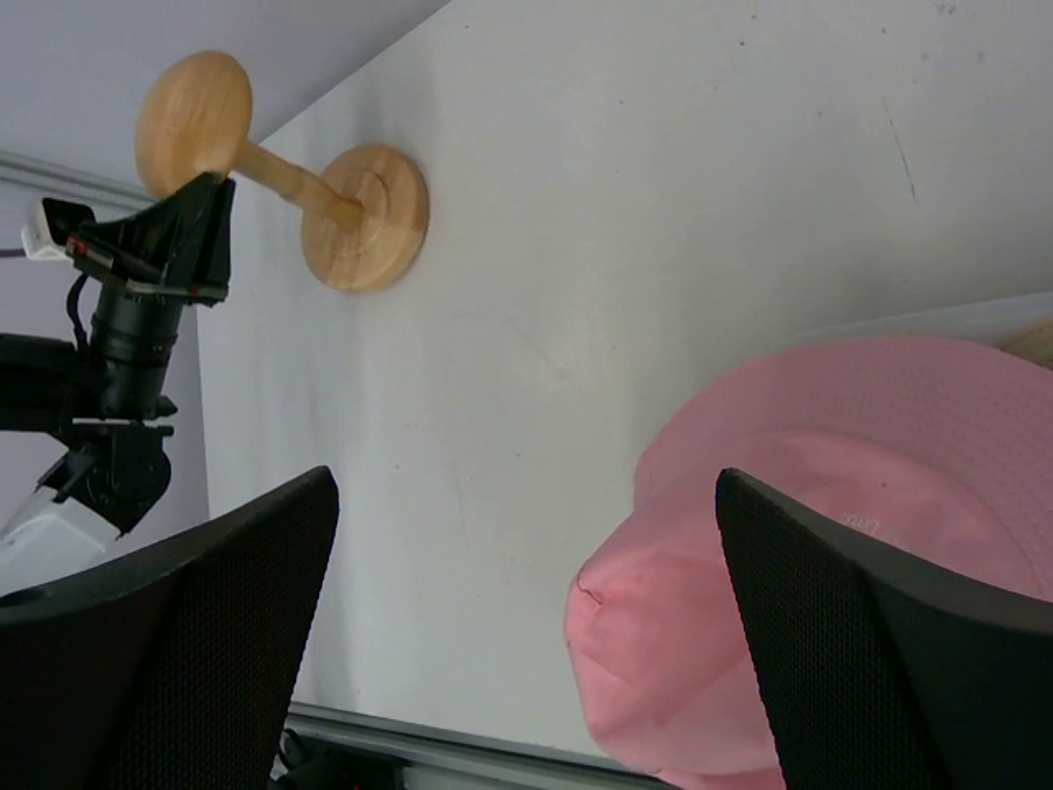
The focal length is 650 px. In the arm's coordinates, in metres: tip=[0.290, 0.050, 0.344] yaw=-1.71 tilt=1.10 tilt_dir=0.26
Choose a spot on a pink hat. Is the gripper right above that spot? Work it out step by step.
Pink hat: at (663, 659)
Spot straight below the gripper: (753, 452)
Error right in the image ≈ -0.042 m
Error up in the image ≈ -0.094 m
Image right, in the arm's axes = (cos(yaw), sin(yaw)) = (cos(-1.71), sin(-1.71)) = (-0.139, -0.990)
Image up, in the arm's axes = (-sin(yaw), cos(yaw)) = (0.990, -0.139)
Move = error right * image right + error up * image up = -0.042 * (-0.139, -0.990) + (-0.094) * (0.990, -0.139) = (-0.087, 0.055) m
New position = tip + move = (0.290, 0.050) + (-0.087, 0.055) = (0.203, 0.105) m
Distance to move = sqrt((-0.087)^2 + 0.055^2) = 0.103 m
Lined up (within 0.02 m)? 0.103 >= 0.02, so no
